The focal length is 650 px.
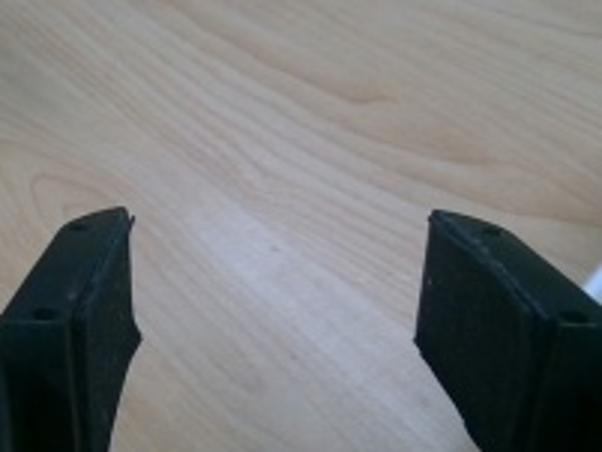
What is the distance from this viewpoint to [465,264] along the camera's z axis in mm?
94

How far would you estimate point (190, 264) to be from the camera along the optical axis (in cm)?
22.6

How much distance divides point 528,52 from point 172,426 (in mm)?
221

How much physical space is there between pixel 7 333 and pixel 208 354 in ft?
0.460

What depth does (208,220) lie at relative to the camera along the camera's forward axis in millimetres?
237

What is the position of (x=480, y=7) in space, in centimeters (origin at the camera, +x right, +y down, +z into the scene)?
(8.2, -10.2, 31.7)

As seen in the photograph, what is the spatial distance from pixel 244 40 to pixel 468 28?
0.102 m

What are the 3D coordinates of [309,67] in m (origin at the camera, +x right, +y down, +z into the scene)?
(0.003, -0.070, 0.290)

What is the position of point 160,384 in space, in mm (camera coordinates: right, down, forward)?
(-44, 49, 198)

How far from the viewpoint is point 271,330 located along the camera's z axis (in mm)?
212

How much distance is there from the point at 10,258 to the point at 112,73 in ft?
0.339

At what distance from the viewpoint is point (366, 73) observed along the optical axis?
11.33 inches

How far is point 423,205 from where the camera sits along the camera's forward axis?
0.245m

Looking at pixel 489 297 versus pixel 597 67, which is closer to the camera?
pixel 489 297

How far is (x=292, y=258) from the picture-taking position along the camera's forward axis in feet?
0.750

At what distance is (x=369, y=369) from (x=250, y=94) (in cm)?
13.2

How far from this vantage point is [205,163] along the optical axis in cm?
25.4

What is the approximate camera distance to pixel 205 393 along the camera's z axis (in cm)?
19.8

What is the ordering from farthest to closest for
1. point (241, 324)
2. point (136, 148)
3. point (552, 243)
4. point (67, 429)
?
point (136, 148)
point (552, 243)
point (241, 324)
point (67, 429)

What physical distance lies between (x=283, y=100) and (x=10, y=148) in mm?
115

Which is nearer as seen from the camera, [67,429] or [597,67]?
[67,429]

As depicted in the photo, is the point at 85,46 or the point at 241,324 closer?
the point at 241,324

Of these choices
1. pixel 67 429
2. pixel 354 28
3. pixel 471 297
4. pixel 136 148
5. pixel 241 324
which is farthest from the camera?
pixel 354 28
